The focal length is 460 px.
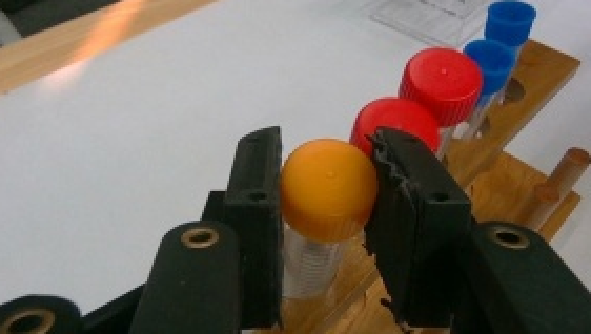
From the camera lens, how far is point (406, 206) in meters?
0.077

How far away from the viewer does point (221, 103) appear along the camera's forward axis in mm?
314

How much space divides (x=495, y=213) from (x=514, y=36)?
0.104m

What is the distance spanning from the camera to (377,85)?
1.077 feet

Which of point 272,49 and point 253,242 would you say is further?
point 272,49

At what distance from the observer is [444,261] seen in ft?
0.243

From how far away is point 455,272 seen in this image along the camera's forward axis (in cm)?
7.4

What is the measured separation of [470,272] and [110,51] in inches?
13.77

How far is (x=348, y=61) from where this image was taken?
347 mm

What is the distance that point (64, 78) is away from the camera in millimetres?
331

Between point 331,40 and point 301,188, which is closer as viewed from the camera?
point 301,188

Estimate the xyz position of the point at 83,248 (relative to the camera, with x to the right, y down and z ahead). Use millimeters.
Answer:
(-111, 43, 237)

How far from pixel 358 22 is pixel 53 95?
0.806ft

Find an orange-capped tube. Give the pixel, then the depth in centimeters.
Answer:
(327, 204), 8.9 centimeters

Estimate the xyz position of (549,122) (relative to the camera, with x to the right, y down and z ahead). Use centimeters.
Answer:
(16.8, -2.9, 30.4)

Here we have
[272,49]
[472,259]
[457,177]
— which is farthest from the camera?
[272,49]

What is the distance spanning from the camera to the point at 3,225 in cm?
24.5

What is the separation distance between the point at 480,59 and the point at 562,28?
0.296 meters
